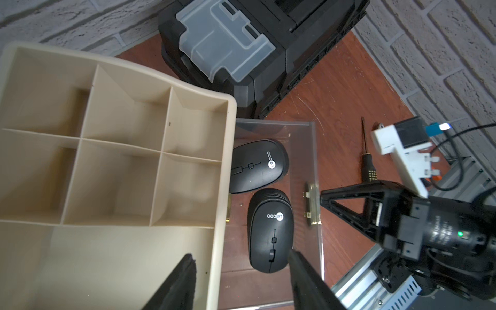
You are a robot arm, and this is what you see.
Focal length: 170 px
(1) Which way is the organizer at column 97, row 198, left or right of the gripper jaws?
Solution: left
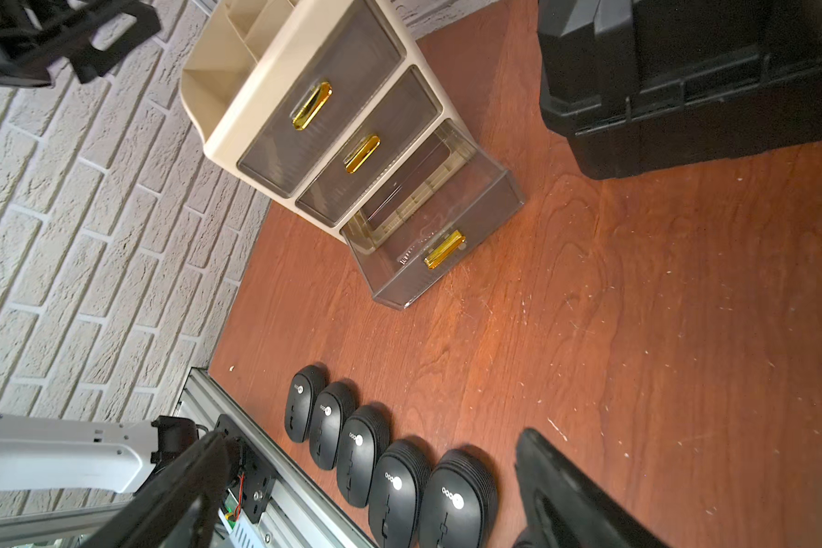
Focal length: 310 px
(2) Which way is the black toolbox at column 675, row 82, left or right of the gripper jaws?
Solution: right
